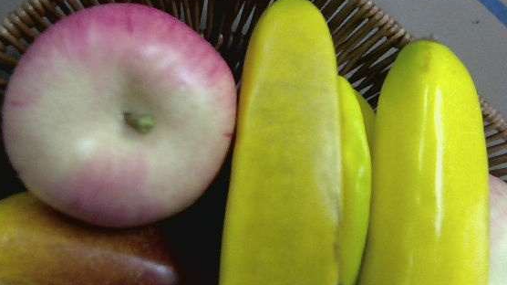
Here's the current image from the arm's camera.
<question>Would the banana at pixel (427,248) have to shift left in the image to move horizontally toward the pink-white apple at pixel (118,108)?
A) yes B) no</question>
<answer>A)</answer>
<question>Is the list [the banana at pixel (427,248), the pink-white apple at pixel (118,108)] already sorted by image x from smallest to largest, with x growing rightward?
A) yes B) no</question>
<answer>B)</answer>
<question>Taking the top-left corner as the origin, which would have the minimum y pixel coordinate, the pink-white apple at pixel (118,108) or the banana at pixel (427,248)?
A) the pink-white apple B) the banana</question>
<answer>A)</answer>
